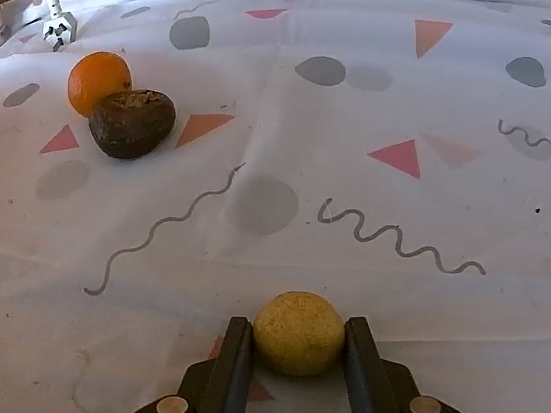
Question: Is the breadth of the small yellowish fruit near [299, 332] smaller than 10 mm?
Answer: no

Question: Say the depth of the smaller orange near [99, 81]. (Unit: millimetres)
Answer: about 190 mm

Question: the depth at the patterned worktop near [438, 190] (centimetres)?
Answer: about 16.7 cm

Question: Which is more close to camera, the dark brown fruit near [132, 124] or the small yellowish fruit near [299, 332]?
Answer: the small yellowish fruit

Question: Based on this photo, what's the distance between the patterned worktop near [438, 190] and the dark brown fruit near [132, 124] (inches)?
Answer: about 5.6 in

